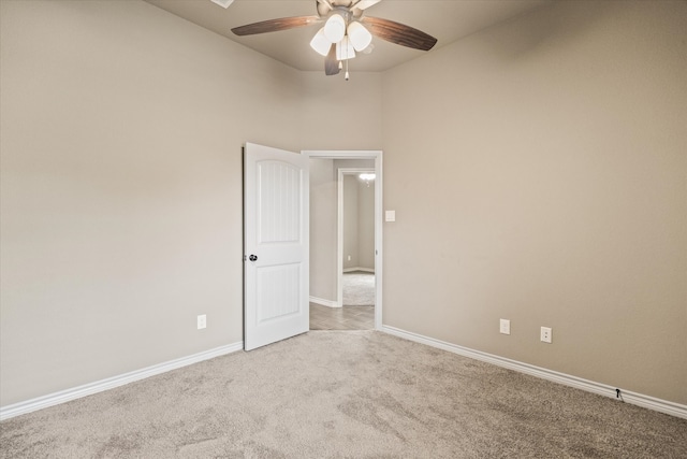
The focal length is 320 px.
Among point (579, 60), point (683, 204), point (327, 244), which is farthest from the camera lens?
point (327, 244)

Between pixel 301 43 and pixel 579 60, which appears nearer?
pixel 579 60

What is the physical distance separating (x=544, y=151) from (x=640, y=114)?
0.59 meters

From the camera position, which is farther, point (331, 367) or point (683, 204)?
point (331, 367)

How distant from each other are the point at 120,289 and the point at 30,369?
0.68 meters

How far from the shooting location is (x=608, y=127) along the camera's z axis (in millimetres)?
2301

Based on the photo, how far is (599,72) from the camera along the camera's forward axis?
7.64ft

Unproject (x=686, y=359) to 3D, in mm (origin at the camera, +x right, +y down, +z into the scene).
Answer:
(2214, 838, 2049)

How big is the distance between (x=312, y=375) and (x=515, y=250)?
204 centimetres

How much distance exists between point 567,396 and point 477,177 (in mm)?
1872

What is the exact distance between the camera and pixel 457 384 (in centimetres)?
249

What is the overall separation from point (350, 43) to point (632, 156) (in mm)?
2093

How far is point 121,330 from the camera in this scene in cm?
248

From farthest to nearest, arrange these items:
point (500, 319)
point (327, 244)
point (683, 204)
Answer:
point (327, 244), point (500, 319), point (683, 204)

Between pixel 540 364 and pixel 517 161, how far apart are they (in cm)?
171

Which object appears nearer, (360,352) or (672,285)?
(672,285)

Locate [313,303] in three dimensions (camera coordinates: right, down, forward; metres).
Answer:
(-0.48, 1.20, 5.14)

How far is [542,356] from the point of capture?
2.61 metres

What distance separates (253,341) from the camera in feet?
10.5

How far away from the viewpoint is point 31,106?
2.11 metres

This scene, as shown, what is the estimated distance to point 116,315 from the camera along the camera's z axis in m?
2.45

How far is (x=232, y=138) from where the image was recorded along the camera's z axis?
3.14 meters

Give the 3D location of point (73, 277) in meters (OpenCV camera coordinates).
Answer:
(-1.92, 0.34, 2.26)
